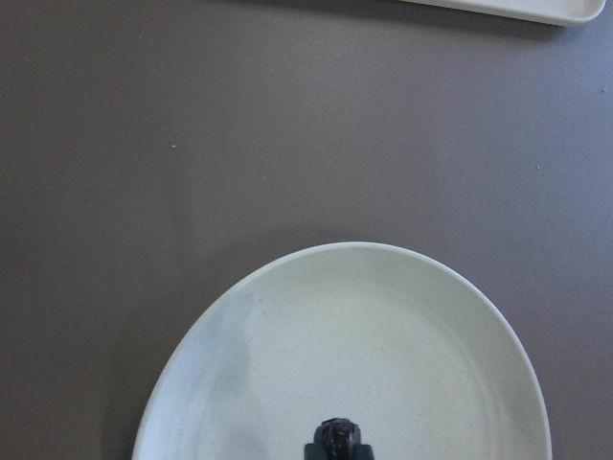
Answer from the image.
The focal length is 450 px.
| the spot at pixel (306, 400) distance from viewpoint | 22.0 centimeters |
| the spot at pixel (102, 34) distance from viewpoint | 23.1 centimeters |
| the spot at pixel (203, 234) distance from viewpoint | 22.6 centimeters |
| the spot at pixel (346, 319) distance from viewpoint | 23.1 centimeters |
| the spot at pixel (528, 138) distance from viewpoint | 28.9 centimeters |
